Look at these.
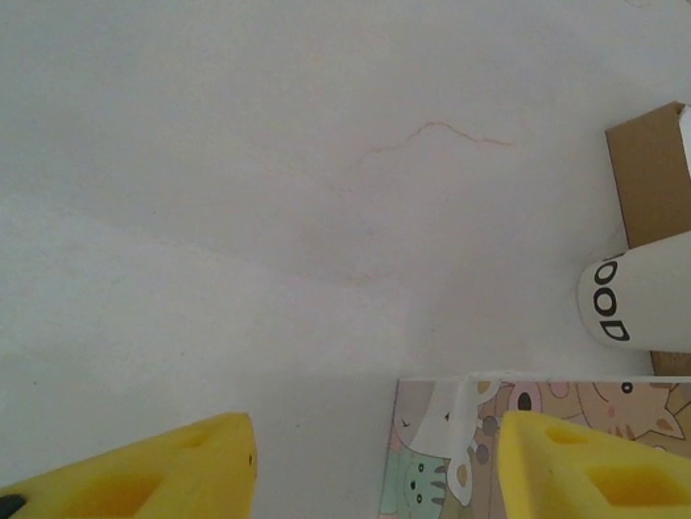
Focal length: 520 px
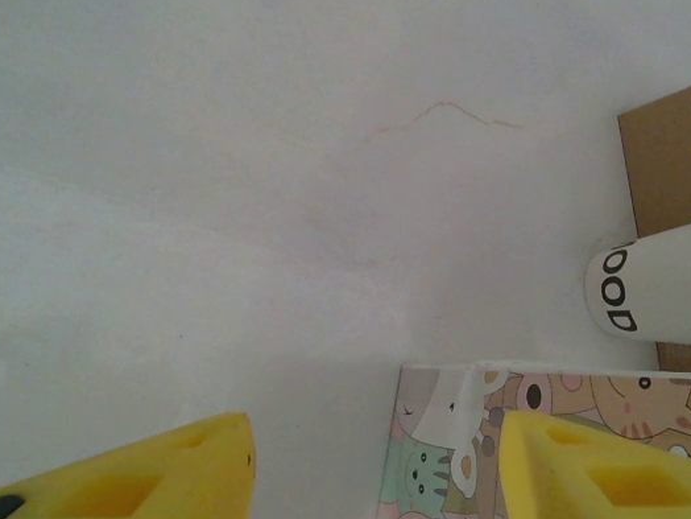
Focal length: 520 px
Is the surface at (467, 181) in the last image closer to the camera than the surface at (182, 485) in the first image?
no

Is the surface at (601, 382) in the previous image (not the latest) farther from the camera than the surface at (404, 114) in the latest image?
no

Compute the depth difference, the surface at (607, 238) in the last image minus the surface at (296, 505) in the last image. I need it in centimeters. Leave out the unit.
13.7

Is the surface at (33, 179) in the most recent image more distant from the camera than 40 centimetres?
no

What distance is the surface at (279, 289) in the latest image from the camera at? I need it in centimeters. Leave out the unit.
24.3

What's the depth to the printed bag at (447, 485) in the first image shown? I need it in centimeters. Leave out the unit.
22.0

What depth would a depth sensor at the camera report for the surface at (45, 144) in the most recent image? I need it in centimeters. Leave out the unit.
20.5

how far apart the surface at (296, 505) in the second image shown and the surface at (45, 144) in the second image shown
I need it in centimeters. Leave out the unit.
18.3

